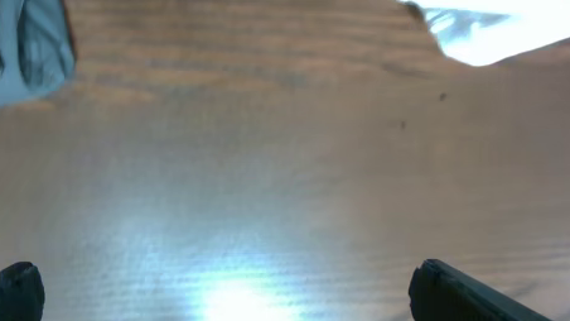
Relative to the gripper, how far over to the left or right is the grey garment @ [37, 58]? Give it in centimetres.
12.4 centimeters left

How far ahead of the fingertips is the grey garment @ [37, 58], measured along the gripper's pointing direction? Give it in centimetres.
~18.7 centimeters

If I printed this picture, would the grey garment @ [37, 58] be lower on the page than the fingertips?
no

